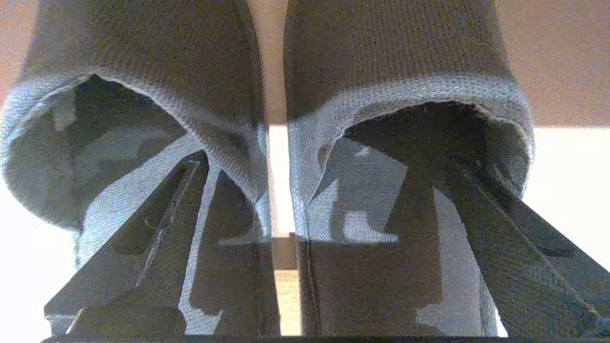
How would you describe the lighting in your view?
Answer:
Bright patches with strong shadows
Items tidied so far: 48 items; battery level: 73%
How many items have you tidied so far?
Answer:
I have tidied 48 items so far.
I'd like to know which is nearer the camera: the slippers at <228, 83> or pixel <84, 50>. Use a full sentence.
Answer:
Between the slippers at <228, 83> and pixel <84, 50>, the one closer to the camera is pixel <84, 50>.
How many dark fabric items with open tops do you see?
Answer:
I see two of them.
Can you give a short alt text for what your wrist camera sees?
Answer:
Dark grey fabric slippers sit side by side in front of my gripper, seen from close up.
